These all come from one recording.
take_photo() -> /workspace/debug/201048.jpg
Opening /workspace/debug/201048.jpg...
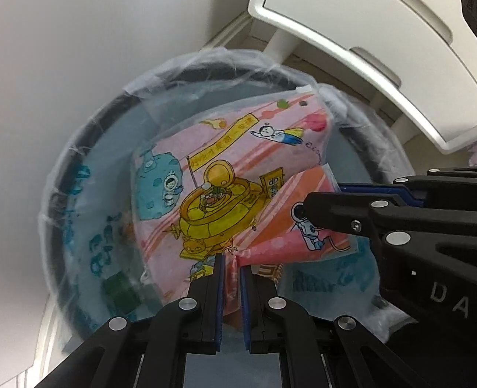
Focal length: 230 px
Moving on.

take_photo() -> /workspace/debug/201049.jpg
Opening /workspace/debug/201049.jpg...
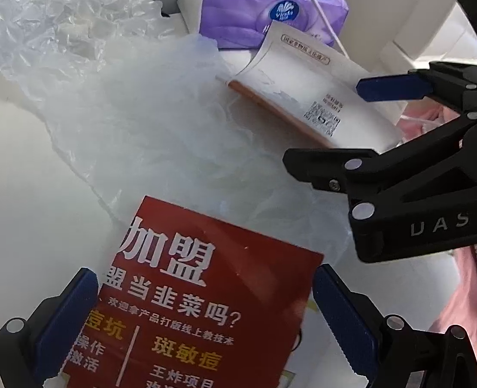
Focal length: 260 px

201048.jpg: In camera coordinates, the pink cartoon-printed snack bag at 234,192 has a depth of 0.14 metres.
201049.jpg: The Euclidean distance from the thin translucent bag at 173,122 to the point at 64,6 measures 0.13 metres.
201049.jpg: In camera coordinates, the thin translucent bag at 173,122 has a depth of 0.14 metres.
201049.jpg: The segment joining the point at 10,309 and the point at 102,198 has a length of 0.07 metres.
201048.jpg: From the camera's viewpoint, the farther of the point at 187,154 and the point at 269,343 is the point at 187,154.
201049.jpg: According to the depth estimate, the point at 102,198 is 0.11 metres from the camera.
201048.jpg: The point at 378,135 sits 0.14 metres from the camera.
